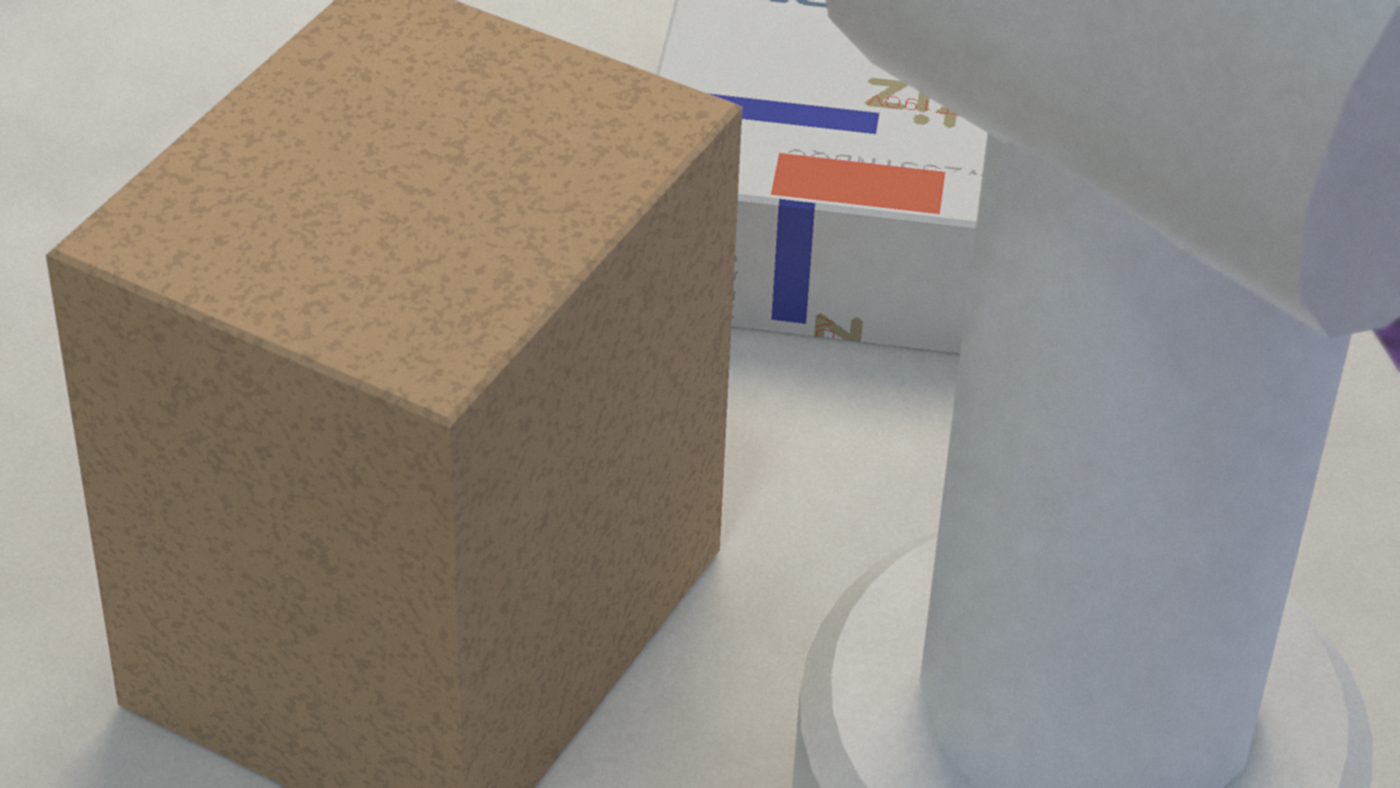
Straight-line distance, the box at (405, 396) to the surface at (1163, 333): 9.3 cm.
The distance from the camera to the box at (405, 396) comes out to 35.5 cm.
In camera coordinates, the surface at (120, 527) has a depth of 40.3 cm.
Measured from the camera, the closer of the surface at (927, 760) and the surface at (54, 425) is the surface at (927, 760).
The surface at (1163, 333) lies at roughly 32.0 cm from the camera.
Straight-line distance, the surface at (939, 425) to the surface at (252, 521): 13.8 cm.
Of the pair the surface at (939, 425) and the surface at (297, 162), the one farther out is the surface at (939, 425).
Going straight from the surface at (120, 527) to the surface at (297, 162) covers 5.8 cm.
